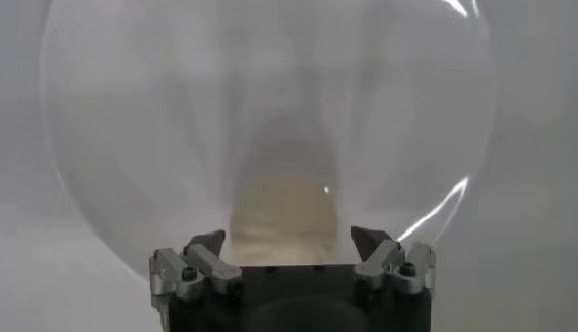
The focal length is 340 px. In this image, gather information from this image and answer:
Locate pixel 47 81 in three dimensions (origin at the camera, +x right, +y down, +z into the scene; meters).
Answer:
(-0.155, -0.054, 0.208)

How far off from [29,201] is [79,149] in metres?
0.06

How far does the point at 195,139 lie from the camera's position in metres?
0.24

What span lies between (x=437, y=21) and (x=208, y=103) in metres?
0.18

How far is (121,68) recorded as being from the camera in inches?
8.93

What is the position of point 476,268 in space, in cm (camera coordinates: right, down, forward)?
(16.4, 8.9, 29.4)

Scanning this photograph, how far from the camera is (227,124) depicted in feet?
0.81

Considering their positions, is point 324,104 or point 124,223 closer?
point 124,223

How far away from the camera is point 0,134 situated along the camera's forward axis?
0.749ft

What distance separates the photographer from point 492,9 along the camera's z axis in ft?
0.89

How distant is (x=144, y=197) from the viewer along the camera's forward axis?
237 mm

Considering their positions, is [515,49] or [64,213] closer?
[64,213]

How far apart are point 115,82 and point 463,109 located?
264mm

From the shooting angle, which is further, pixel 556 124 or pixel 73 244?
pixel 556 124

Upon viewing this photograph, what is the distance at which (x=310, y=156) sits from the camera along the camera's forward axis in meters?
0.26

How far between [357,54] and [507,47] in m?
0.13

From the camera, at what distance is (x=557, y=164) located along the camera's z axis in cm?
29.4
